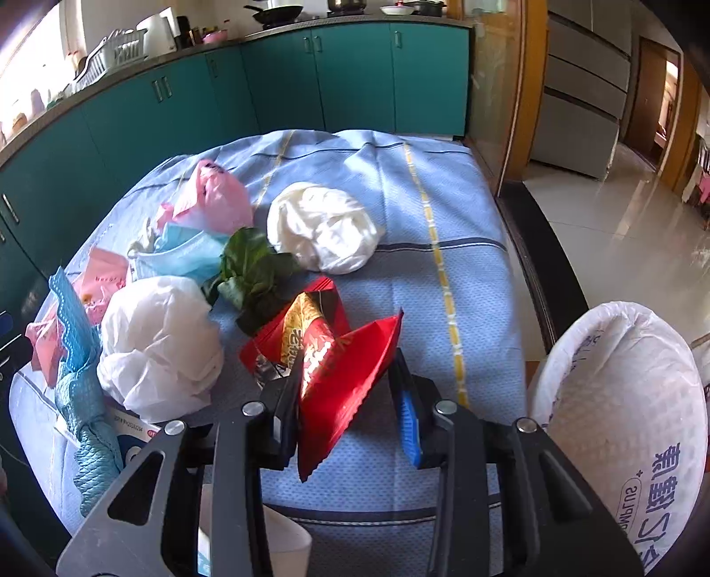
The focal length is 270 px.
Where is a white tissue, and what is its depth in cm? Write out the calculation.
Position in the image: (321, 225)
Endpoints: (300, 263), (345, 192)
Size in the image = √((345 − 300)² + (263 − 192)²) = 84 px
Real size ≈ 5.0 cm
Distance from the camera = focal length × real size ÷ size in the image = 270 × 5.0 ÷ 84 = 16.1 cm
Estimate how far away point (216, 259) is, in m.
0.149
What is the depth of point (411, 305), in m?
0.157
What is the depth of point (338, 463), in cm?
10.7
